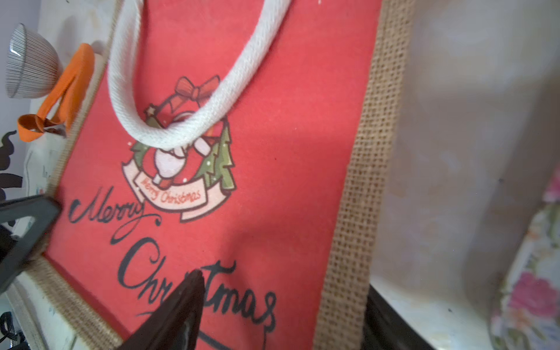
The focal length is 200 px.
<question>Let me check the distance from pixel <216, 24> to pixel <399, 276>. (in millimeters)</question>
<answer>about 190 mm</answer>
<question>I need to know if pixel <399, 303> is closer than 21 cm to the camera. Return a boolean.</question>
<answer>true</answer>
